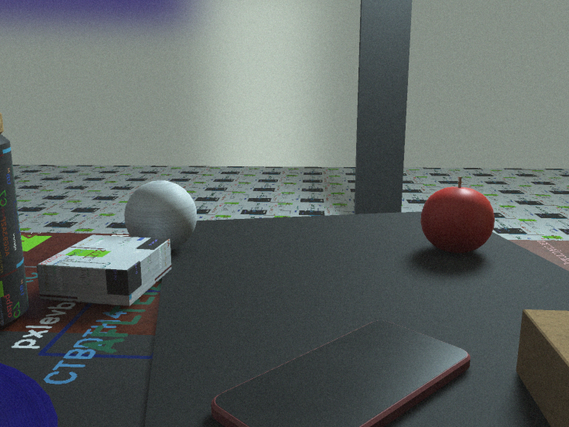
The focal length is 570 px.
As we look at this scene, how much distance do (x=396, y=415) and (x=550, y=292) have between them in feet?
0.738

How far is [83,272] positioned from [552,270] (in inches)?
14.98

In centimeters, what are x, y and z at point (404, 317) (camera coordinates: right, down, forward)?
(8.2, 7.1, 39.2)

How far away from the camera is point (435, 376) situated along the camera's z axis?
0.299m

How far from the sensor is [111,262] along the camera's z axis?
418mm

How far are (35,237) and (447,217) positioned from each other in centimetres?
41.3

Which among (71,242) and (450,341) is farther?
(71,242)

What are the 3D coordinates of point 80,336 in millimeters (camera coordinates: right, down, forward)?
(-132, 80, 367)

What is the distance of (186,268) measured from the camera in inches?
19.32

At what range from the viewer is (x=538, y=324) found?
0.292 m

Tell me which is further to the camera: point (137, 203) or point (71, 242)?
point (71, 242)

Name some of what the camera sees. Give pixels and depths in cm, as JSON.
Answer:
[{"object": "phone", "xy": [340, 389], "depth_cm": 28.6}, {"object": "box", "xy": [104, 270], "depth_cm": 40.5}, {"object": "ball", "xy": [161, 213], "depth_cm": 50.0}]

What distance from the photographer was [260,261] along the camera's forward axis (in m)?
0.507

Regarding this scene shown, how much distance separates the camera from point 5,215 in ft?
1.193

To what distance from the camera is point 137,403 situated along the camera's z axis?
29.2 cm

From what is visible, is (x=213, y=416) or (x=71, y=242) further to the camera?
(x=71, y=242)

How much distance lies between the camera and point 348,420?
26.1 cm
